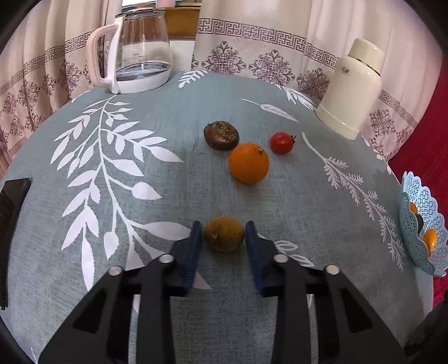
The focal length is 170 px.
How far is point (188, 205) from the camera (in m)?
0.141
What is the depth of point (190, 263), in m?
0.078
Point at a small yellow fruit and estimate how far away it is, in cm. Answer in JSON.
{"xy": [224, 233], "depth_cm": 10.9}
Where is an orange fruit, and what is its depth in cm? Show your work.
Pixel: (248, 161)
Edge pixels: (234, 148), (263, 178)
Apparent size = sqrt((263 - 234)**2 + (178 - 148)**2) = 42 px
Physical size ~ 3.9 cm
Distance from the camera = focal length * physical size / apparent size = 170 * 3.9 / 42 = 15.8 cm
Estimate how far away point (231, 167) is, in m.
0.159
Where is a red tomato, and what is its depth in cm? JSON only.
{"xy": [282, 142], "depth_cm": 19.7}
